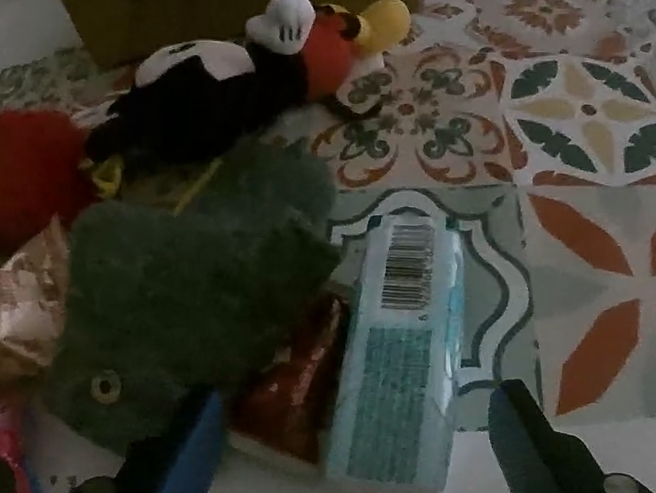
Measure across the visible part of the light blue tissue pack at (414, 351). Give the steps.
True span ≈ 2.7 cm
Opposite edges: (347, 340), (461, 359)
Span in the image = √((461 − 347)² + (359 − 340)²) = 116 px
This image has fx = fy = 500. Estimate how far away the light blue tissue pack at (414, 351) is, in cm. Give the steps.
Depth = focal length × true span / span in the image = 500 × 2.7 / 116 = 11.6 cm
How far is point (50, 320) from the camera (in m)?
0.17
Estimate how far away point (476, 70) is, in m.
0.24
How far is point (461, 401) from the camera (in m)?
0.15
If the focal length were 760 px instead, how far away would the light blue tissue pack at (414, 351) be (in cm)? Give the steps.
Depth = focal length × true span / span in the image = 760 × 2.7 / 116 = 17.7 cm
